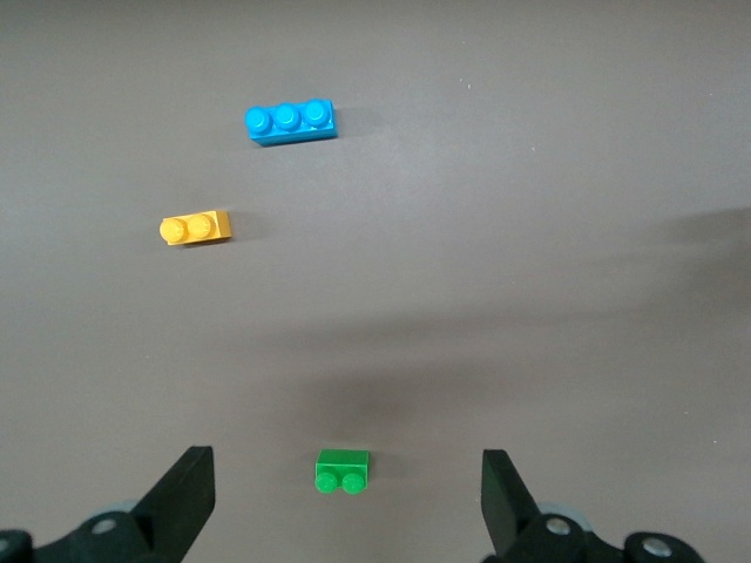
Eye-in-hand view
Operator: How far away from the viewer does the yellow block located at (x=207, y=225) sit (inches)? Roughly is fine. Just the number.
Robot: 20
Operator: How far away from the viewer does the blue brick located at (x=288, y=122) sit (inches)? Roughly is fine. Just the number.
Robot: 19
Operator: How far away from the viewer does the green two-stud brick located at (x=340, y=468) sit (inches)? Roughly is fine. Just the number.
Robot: 21
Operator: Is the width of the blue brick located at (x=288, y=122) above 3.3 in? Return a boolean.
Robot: False
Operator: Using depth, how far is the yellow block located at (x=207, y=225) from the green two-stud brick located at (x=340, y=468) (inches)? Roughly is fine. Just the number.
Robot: 13
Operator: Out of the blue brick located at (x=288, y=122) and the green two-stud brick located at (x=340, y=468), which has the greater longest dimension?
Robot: blue brick
